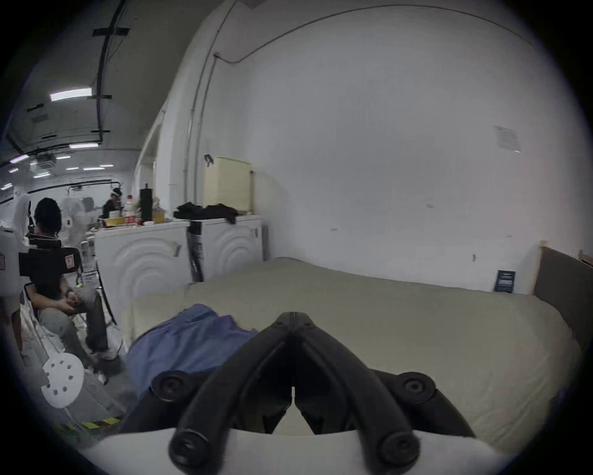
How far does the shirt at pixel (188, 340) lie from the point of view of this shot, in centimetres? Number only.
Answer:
41.5
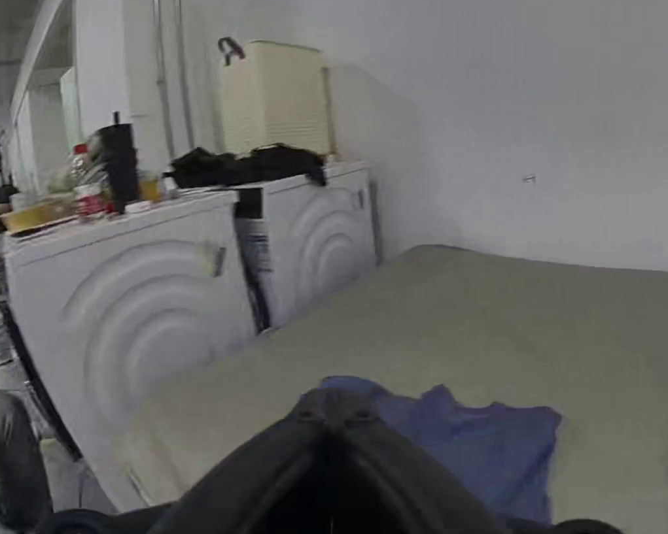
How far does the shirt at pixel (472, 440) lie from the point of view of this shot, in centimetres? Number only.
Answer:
46.2
